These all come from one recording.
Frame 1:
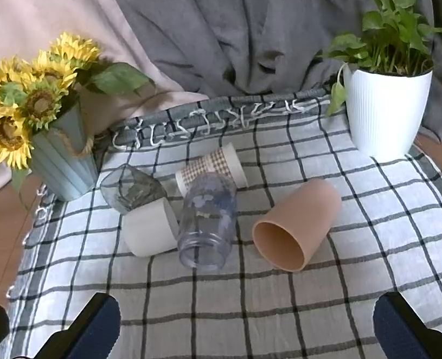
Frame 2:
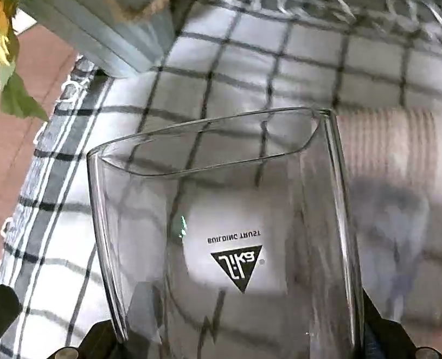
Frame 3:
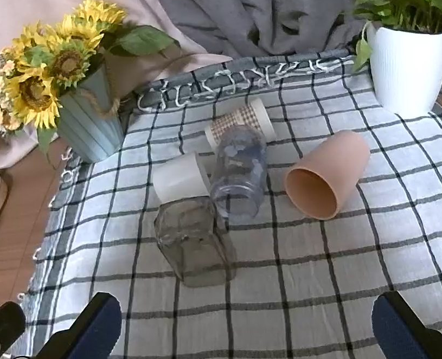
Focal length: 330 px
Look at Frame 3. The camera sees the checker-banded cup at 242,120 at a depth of 468 millimetres.
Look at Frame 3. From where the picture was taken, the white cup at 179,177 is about 416 millimetres away.
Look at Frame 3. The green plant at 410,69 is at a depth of 412 millimetres.
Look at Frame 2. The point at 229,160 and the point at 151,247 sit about 33 millimetres from each other.
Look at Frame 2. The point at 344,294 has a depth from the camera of 86 millimetres.
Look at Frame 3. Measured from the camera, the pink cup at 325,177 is 340 millimetres away.
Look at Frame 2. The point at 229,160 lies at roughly 94 millimetres from the camera.
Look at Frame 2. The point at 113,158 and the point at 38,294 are 252 millimetres apart.
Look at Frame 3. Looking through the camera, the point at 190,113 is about 624 millimetres away.
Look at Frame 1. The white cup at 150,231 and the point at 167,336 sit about 130 millimetres from each other.
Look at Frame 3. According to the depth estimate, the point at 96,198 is 517 millimetres from the camera.
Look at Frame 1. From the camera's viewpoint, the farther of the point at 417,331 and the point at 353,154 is the point at 353,154.
